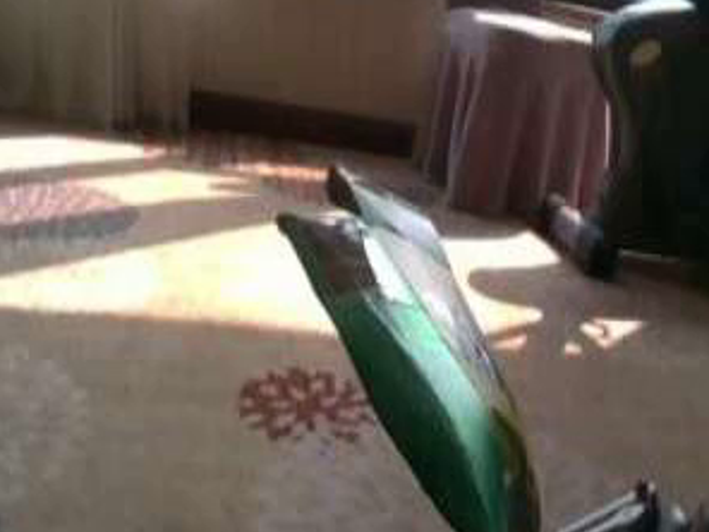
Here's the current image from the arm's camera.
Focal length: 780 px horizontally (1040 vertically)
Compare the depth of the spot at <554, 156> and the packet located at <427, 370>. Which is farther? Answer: spot at <554, 156>
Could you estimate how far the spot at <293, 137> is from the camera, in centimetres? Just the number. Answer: 271.9
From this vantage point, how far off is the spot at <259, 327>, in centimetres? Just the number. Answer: 141.5
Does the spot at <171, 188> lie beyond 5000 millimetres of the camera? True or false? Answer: false
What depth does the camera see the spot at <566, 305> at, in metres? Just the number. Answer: 1.717
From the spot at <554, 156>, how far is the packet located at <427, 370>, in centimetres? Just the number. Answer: 219.7
